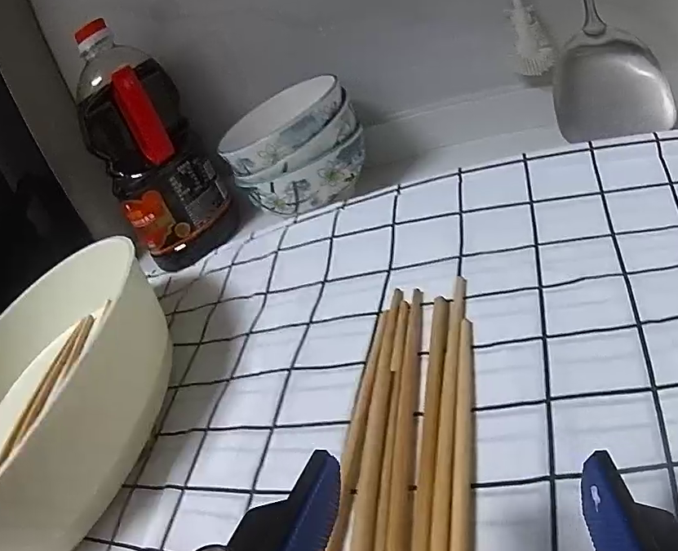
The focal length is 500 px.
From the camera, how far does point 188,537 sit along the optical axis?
21.9 cm

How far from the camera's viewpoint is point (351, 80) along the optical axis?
1.489ft

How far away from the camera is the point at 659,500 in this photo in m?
0.14

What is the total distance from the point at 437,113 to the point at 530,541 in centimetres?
38.6

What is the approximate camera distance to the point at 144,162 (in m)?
0.43

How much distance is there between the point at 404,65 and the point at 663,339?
1.121ft

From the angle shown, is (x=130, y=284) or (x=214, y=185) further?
(x=214, y=185)

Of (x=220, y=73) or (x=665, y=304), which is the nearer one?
(x=665, y=304)

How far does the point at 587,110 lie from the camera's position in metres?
0.32

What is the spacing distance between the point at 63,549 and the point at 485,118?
46.9 centimetres

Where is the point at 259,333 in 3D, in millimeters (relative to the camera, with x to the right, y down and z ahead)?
(-53, 37, 329)

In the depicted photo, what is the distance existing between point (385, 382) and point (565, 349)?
0.09 m

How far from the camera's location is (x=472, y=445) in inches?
7.73

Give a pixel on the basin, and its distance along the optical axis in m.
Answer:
[132, 379], 0.274 m

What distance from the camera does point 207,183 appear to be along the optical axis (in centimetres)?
46.7

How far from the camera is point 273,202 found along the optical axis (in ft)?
1.33

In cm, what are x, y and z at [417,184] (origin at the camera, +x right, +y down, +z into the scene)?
(5.5, -6.7, 36.2)

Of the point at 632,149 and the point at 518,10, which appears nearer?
the point at 632,149
